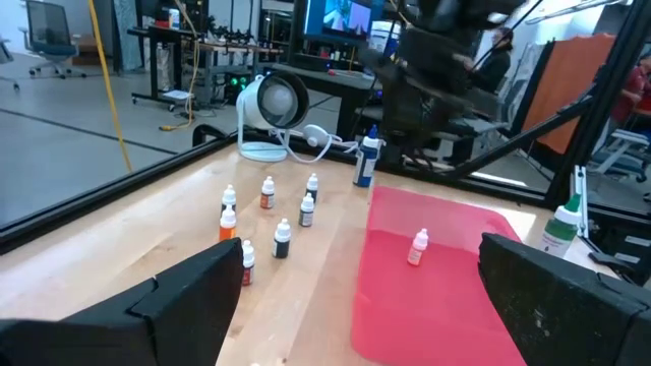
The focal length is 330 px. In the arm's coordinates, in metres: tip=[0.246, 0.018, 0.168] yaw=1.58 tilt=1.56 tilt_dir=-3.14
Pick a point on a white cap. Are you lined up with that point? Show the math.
White cap: pixel (227, 223)
Where the gripper would land if lowered straight down: below the picture
Offset right in the picture ≈ -0.102 m
Offset up in the picture ≈ 0.236 m
Picture right, in the arm's axes = (cos(yaw), sin(yaw)) = (cos(1.58), sin(1.58)) = (-0.009, 1.000)
Picture up, in the arm's axes = (-sin(yaw), cos(yaw)) = (-1.000, -0.009)
Move = offset right × picture right + offset up × picture up = -0.102 × (-0.009, 1.000) + 0.236 × (-1.000, -0.009) = (-0.235, -0.104) m
Goal = tip + move = (0.246, 0.018) + (-0.235, -0.104) = (0.011, -0.086) m
Length of the move = √((-0.235)² + (-0.104)²) = 0.257 m
Lined up (within 0.02 m)? 0.257 ≥ 0.02, so no
